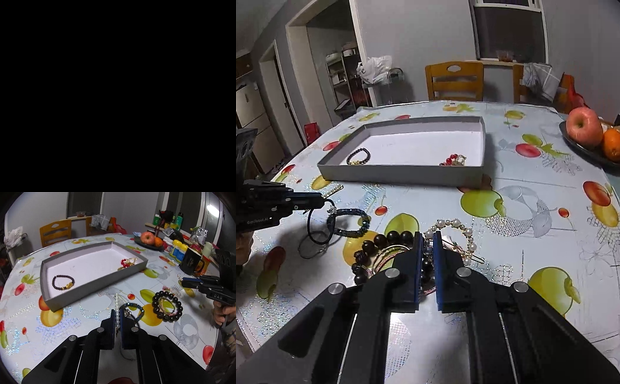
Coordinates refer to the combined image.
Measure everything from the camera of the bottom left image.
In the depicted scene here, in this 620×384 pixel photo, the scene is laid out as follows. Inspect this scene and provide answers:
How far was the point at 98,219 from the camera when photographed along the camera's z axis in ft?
2.85

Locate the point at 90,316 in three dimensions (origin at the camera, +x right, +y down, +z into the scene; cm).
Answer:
(-5.1, 4.9, 15.4)

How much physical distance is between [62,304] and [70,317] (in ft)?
0.10

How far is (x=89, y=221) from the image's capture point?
0.86 m

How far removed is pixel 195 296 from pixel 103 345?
329 millimetres

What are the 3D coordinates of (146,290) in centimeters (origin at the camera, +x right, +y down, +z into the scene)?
(7.1, 0.2, 22.1)

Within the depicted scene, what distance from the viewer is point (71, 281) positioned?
207 mm

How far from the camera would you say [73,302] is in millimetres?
168

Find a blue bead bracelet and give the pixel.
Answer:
(133,308)

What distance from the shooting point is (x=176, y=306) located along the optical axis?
0.631 ft

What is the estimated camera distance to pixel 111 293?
200 millimetres

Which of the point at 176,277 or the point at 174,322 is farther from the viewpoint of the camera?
the point at 176,277

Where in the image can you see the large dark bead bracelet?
(166,306)

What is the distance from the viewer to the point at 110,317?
0.10 meters

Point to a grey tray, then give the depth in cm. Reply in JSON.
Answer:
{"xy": [94, 282], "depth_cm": 17.1}

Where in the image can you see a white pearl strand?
(117, 308)

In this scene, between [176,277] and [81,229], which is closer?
[176,277]

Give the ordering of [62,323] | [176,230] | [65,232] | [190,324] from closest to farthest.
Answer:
[62,323] → [190,324] → [176,230] → [65,232]

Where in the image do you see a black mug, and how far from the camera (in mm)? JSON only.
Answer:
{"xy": [190, 263], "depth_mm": 296}

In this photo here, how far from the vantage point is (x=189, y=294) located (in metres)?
0.23

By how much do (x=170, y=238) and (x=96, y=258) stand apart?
54.9 cm

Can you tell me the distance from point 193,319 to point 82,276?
0.32m
